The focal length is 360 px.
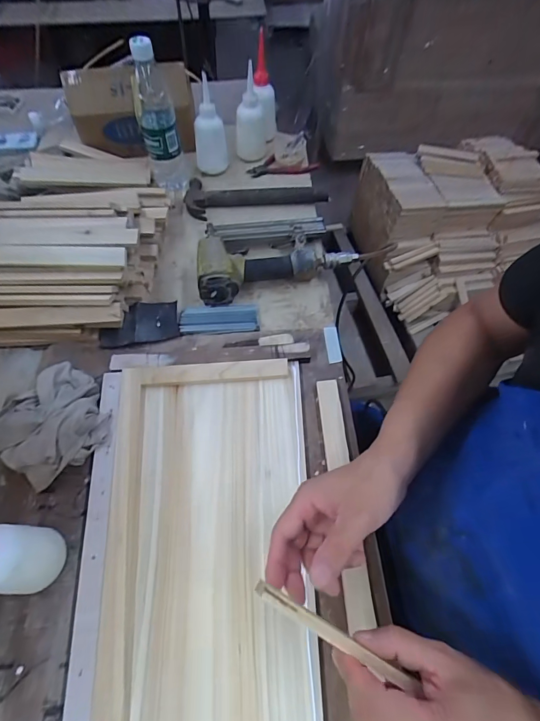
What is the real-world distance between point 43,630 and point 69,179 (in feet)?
2.196

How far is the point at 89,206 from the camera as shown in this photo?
22.36 inches

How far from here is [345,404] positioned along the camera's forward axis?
0.497m

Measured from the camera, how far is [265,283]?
0.604m

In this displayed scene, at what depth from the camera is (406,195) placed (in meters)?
1.242

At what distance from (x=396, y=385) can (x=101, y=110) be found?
106.5 cm

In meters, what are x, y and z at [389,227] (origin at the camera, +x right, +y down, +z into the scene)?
(0.401, -0.443, 1.237)

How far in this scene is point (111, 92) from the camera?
2.355 ft

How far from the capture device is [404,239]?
125.2 centimetres

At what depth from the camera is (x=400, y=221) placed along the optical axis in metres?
1.215

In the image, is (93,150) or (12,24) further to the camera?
(12,24)

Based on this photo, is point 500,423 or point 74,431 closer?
point 500,423

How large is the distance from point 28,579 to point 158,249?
1.671 ft

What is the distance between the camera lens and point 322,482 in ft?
1.061

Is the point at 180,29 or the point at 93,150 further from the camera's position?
the point at 180,29

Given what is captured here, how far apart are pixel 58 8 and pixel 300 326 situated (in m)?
1.357

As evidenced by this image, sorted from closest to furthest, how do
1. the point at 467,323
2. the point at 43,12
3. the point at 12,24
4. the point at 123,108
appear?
the point at 467,323
the point at 123,108
the point at 43,12
the point at 12,24

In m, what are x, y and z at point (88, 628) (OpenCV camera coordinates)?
(-0.182, 0.269, 0.346)

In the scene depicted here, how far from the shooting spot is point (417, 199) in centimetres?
124.4

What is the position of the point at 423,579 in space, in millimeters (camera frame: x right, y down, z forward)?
(152, 216, 347)

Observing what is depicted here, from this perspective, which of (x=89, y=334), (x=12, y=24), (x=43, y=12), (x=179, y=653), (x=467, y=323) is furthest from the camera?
(x=12, y=24)

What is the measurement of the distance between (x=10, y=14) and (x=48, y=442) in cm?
159.3

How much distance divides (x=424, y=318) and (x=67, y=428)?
120.6cm
